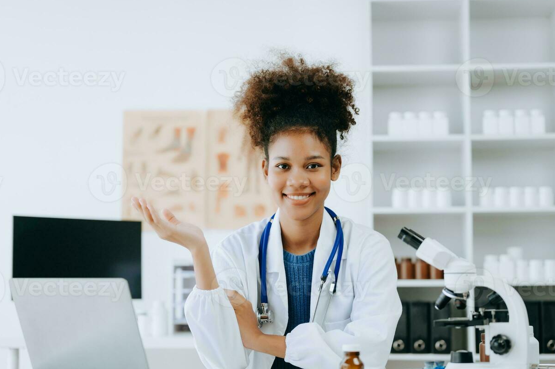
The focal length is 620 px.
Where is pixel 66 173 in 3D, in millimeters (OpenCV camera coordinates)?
(-1183, -59, 3458)

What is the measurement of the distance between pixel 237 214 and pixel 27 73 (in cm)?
146

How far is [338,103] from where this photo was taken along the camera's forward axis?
1808 millimetres

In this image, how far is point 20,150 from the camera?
11.4 ft

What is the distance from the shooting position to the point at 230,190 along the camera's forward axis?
345 cm

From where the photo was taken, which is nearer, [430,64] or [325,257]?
[325,257]

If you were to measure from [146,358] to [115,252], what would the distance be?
1.92 m

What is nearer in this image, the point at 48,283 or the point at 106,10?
the point at 48,283

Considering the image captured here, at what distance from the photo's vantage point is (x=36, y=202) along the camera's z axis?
3.44 metres

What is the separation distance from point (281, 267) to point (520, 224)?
2.13 m

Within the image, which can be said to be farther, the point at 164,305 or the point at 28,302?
the point at 164,305

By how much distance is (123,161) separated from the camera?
3.45 meters

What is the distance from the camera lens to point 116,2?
359 cm

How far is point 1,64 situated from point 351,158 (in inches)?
82.0

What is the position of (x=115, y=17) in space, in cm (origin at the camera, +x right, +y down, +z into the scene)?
(-94, -97, 357)

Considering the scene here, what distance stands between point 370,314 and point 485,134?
6.53 ft

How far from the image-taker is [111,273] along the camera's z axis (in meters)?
2.91

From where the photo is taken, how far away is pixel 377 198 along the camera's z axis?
3.39 metres

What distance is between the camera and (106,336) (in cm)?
110

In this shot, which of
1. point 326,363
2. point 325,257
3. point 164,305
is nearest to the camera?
point 326,363

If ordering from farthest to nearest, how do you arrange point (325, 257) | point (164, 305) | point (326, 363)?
point (164, 305)
point (325, 257)
point (326, 363)

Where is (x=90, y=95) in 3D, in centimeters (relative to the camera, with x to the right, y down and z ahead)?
(-106, -51, 352)

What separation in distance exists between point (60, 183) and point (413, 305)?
2.02 metres
